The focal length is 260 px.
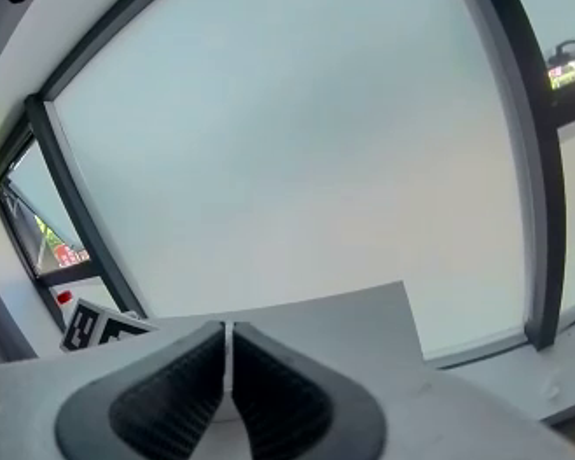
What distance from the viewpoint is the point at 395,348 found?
38.3 cm

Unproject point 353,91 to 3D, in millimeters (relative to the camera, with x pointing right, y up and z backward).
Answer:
(197, 375, -679)

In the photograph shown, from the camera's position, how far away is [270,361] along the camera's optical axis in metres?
0.090

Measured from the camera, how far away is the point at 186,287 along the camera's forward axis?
1094 mm

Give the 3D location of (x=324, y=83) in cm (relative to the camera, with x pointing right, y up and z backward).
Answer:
(11.7, 40.7, -68.2)

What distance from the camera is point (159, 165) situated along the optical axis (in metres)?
0.878

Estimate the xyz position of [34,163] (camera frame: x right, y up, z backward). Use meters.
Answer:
(-1.397, 0.329, -1.023)

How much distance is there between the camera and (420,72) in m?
0.627

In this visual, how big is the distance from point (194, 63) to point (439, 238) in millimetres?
954

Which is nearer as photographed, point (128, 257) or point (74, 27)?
point (74, 27)

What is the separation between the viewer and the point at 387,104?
678mm

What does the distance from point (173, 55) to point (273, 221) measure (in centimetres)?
66.2

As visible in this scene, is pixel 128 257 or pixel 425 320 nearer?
pixel 425 320

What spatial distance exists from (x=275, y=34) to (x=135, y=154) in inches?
26.60

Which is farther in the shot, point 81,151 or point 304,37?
point 81,151

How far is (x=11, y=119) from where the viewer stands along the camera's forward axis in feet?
2.574

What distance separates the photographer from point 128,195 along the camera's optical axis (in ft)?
3.154

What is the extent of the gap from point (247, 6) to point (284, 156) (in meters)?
0.479

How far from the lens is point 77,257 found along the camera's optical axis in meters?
1.269

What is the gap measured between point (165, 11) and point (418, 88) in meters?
0.840

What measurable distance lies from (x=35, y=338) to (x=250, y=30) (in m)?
2.138

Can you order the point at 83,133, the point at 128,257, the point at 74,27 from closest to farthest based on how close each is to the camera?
the point at 74,27 → the point at 83,133 → the point at 128,257

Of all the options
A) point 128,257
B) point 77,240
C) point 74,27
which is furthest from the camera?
point 77,240
